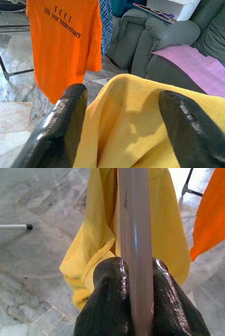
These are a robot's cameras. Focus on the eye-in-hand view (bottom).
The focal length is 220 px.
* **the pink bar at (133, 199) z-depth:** 6.8 centimeters
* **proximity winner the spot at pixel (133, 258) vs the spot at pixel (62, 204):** the spot at pixel (133, 258)
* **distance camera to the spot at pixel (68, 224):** 115.4 centimeters
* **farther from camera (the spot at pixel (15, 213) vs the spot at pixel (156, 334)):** the spot at pixel (15, 213)
